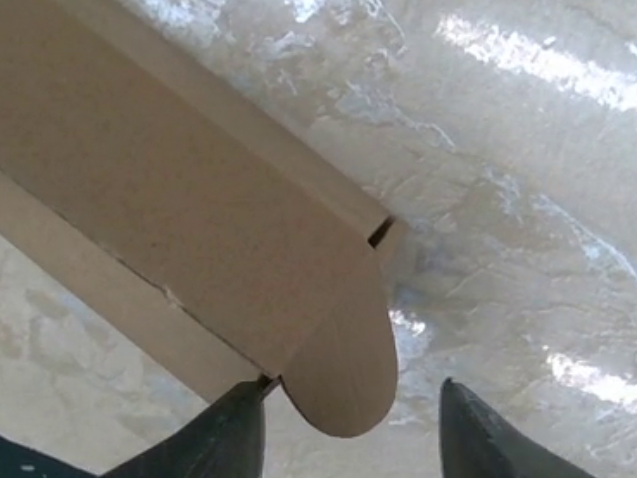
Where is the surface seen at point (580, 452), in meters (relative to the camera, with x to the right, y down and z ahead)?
(0.099, 0.080, 0.243)

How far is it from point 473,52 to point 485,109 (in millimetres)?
19

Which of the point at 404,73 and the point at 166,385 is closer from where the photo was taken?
the point at 404,73

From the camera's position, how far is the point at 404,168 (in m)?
0.24

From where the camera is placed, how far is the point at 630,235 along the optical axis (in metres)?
0.23

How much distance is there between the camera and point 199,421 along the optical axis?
11.6cm

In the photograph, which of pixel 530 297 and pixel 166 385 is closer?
pixel 530 297

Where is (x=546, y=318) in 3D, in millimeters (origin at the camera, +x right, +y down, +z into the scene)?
(82, 28, 239)

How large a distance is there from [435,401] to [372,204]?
7.9cm

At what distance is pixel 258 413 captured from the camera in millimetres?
143

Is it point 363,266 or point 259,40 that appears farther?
point 259,40

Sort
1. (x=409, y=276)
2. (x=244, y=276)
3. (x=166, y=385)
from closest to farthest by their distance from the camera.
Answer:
(x=244, y=276), (x=409, y=276), (x=166, y=385)

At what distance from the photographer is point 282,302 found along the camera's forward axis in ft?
0.48

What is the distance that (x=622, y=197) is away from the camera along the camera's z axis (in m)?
0.23

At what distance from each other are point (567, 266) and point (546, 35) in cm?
7.8

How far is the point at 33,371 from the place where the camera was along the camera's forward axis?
0.942ft

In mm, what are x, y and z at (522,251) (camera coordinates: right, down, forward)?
(72, 4, 238)

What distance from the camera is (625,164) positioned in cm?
22.7

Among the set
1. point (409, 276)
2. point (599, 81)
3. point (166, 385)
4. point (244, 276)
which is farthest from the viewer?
point (166, 385)

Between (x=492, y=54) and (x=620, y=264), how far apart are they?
84mm

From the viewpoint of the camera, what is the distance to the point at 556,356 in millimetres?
240

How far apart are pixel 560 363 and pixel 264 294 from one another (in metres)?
0.14

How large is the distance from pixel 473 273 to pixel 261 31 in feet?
0.37
